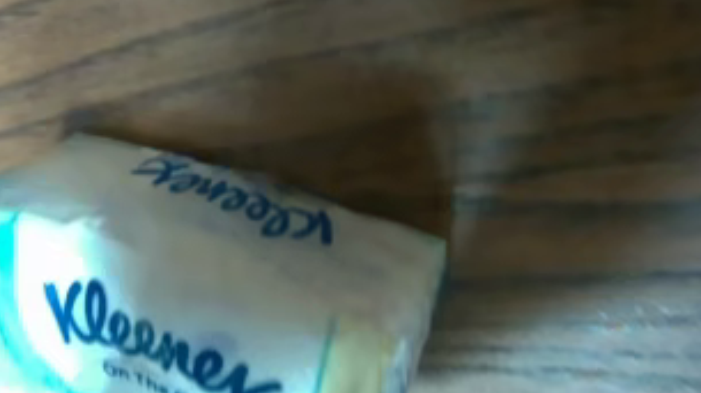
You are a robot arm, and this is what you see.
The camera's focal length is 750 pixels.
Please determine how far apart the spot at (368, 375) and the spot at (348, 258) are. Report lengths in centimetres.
Just about 1.4 cm.
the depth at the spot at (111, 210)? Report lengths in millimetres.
It's about 84 mm away.
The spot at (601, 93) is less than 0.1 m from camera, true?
Yes.
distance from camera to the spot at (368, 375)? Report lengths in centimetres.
The camera is 7.9 cm from the spot at (368, 375).
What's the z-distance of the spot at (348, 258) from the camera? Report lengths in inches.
Approximately 3.3 in.
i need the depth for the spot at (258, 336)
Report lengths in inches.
That's 3.0 in.
